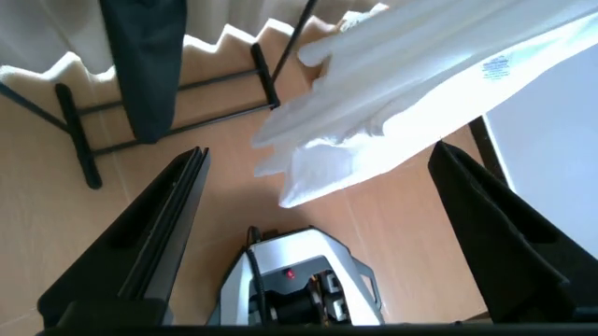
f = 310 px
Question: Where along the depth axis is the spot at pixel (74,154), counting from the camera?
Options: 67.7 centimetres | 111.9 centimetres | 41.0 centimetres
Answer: 111.9 centimetres

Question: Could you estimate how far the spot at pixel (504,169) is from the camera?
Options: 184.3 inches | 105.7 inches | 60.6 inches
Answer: 60.6 inches

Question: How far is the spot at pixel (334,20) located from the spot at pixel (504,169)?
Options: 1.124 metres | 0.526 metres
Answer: 1.124 metres

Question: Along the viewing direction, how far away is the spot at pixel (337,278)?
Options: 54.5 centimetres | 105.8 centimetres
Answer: 105.8 centimetres

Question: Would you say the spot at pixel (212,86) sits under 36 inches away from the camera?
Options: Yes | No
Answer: No

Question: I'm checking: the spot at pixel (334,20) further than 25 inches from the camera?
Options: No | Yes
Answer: Yes

